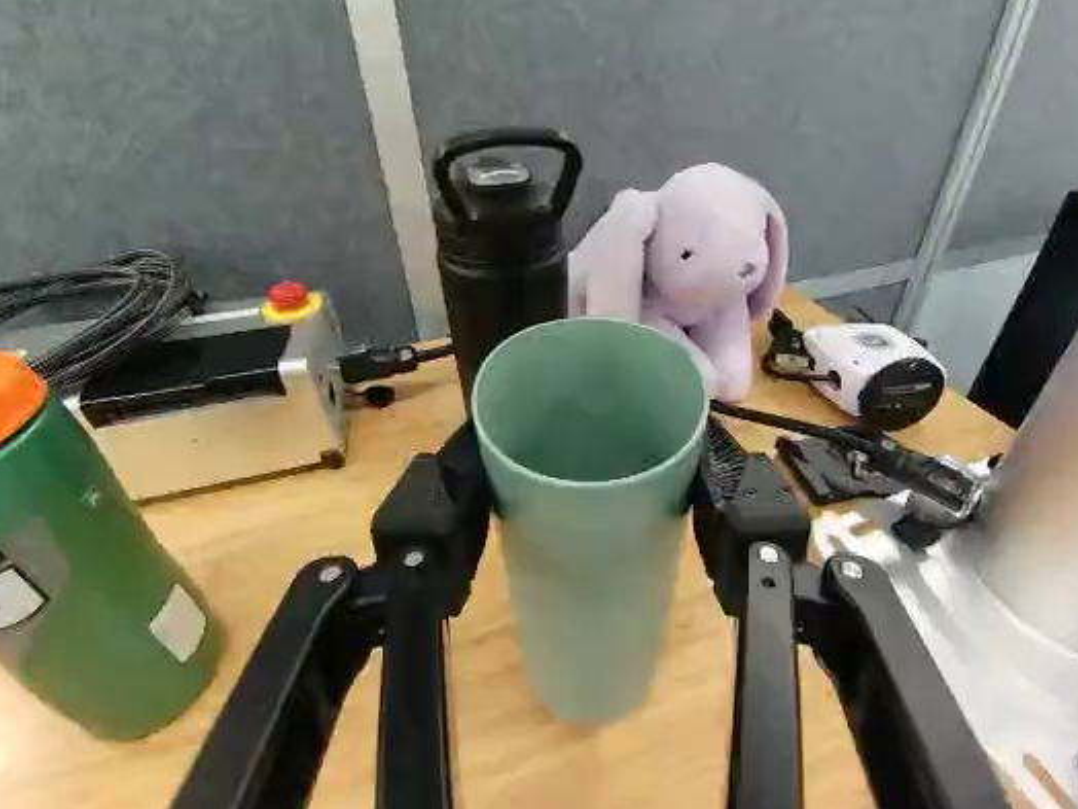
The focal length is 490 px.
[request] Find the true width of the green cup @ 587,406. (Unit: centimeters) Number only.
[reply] 5.7
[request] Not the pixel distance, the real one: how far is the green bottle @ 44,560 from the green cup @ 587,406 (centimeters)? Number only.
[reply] 22.2
